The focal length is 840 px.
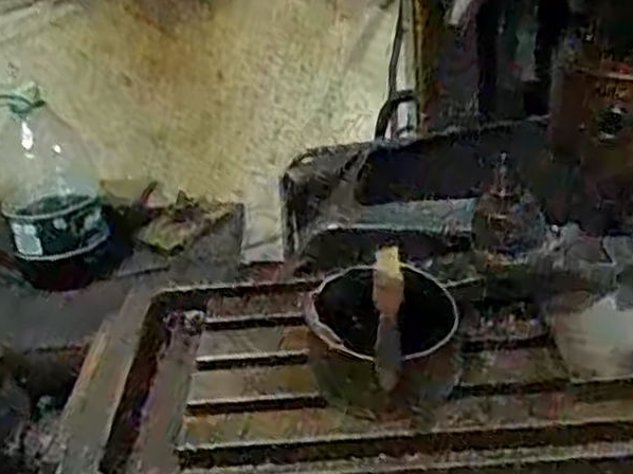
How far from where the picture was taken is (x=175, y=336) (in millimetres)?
709

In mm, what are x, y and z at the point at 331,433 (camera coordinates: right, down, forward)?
(10, 133, 574)

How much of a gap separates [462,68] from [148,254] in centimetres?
87.8

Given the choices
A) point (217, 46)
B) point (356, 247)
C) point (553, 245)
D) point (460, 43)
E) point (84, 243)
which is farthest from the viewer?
point (217, 46)

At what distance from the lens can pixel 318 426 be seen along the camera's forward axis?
58.0 cm

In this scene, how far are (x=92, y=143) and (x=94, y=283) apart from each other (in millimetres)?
437

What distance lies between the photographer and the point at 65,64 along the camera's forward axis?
179.2 cm

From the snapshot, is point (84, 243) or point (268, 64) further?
point (268, 64)

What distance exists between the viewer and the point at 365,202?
79.6cm

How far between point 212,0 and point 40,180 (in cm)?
50.1

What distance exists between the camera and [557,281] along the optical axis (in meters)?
0.632

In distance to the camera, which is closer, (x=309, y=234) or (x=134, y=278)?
(x=309, y=234)

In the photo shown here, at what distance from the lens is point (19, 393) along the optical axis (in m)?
0.707

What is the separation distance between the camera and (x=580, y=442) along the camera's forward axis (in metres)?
0.547

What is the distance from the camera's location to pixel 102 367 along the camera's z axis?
0.677 m

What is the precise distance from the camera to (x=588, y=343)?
1.937 ft

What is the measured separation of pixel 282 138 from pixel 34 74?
0.546 metres

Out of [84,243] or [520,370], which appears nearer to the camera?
[520,370]

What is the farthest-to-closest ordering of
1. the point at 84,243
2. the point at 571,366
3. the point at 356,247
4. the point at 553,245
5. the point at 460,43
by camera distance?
the point at 84,243 > the point at 460,43 > the point at 356,247 > the point at 553,245 > the point at 571,366

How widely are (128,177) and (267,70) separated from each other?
409 mm

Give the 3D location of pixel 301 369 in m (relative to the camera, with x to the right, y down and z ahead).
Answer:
(-0.011, 0.100, 0.636)

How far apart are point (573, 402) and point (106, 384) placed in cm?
34.7

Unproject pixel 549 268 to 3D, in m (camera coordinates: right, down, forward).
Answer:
(0.177, 0.024, 0.636)
